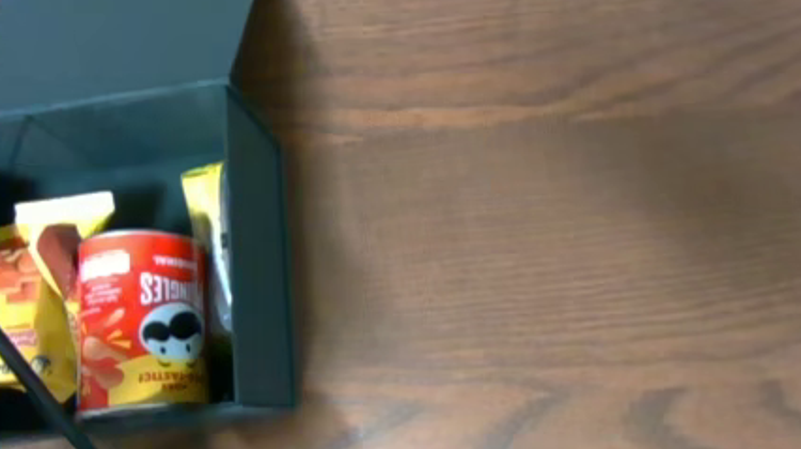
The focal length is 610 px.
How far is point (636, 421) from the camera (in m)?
0.365
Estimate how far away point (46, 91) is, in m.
0.346
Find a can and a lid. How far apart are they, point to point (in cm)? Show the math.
Can: at (141, 265), depth: about 33.2 cm
Lid: at (104, 27), depth: about 38.3 cm
Offset across the image: about 16.2 cm
Depth offset = 38.3 - 33.2 = 5.1 cm
Distance = sqrt(offset across the image^2 + depth offset^2) = sqrt(16.2^2 + 5.1^2) = 17.0 cm
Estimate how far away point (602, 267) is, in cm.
38.6
